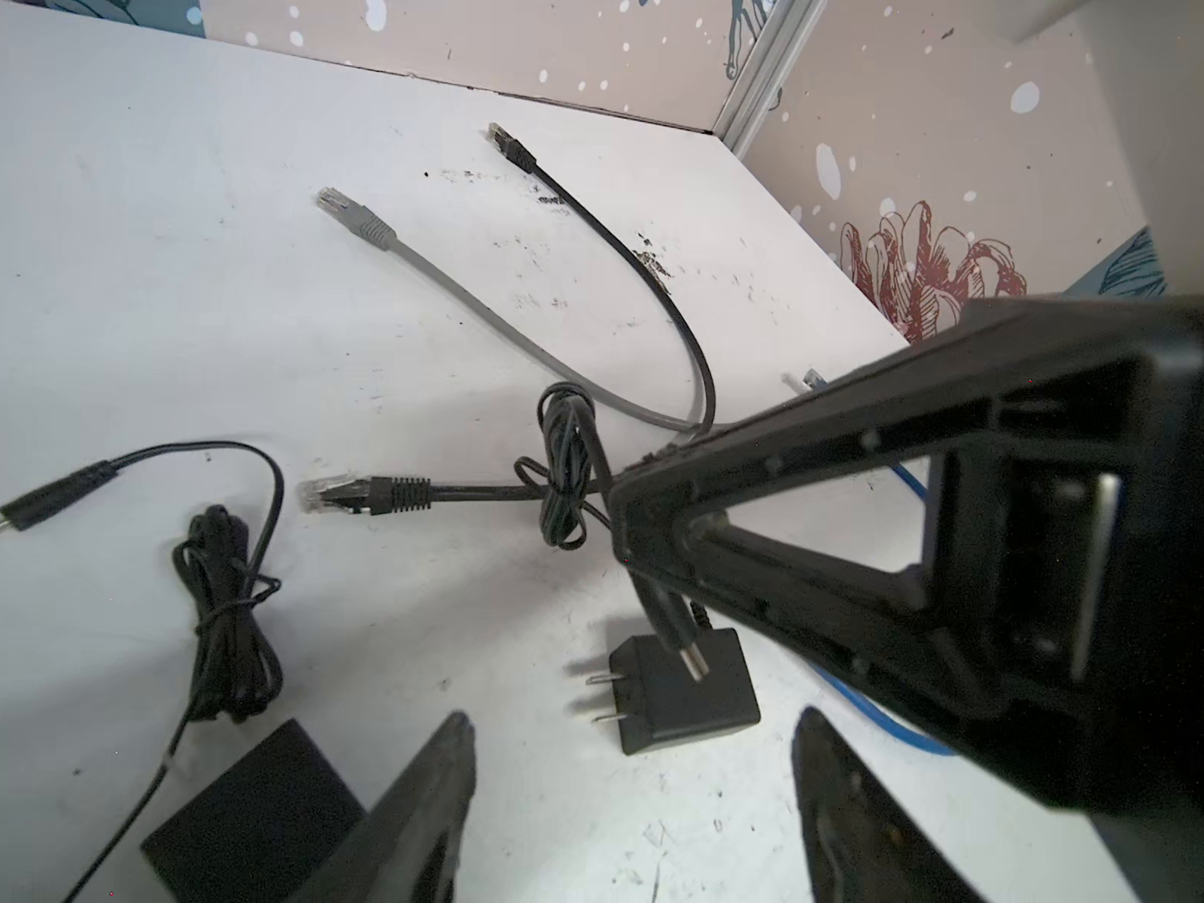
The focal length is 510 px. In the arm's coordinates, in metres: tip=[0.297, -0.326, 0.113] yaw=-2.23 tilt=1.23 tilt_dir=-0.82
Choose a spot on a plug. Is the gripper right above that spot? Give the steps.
Plug: pixel (683, 638)
Where the gripper would land: (496, 815)
Gap right in the image ≈ 0.011 m
Gap up in the image ≈ 0.017 m
Image right, in the arm's axes = (cos(yaw), sin(yaw)) = (cos(-2.23), sin(-2.23)) = (-0.612, -0.790)
Image up, in the arm's axes = (-sin(yaw), cos(yaw)) = (0.790, -0.612)
Move = gap right × image right + gap up × image up = 0.011 × (-0.612, -0.790) + 0.017 × (0.790, -0.612) = (0.007, -0.019) m
Goal = tip + move = (0.297, -0.326) + (0.007, -0.019) = (0.304, -0.345) m
Distance to move = √(0.007² + (-0.019)²) = 0.02025 m
Lined up (within 0.02 m)? 0.02025 ≥ 0.02, so no
